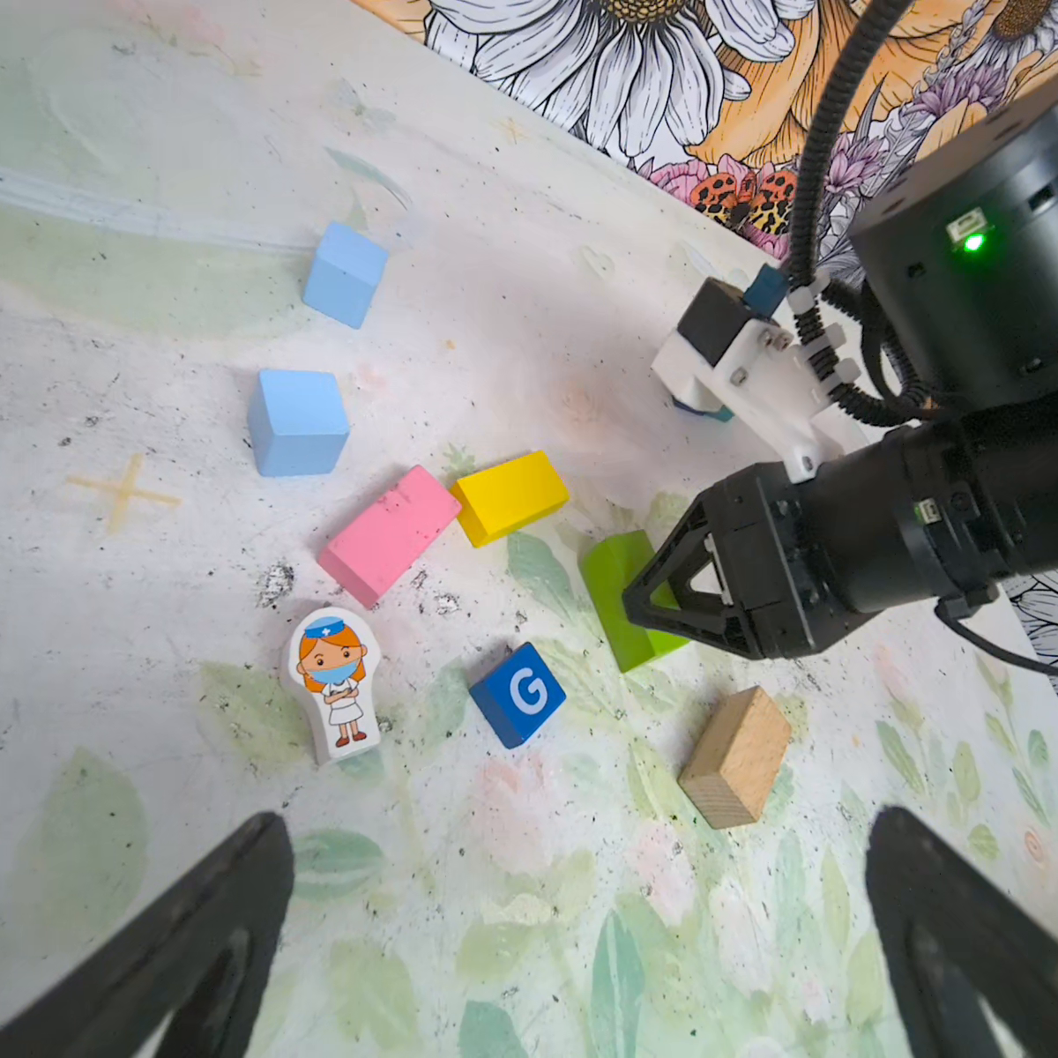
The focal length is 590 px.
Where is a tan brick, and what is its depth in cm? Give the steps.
Position in the image: (733, 759)
Edges: (707, 822), (771, 698)
Span in the image = sqrt((771 - 707)^2 + (822 - 698)^2) = 140 px
True span: about 6.7 cm
Depth = focal length * true span / span in the image = 590 * 6.7 / 140 = 28.2 cm
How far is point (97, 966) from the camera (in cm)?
6.4
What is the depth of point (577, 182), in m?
0.53
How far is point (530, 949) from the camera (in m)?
0.22
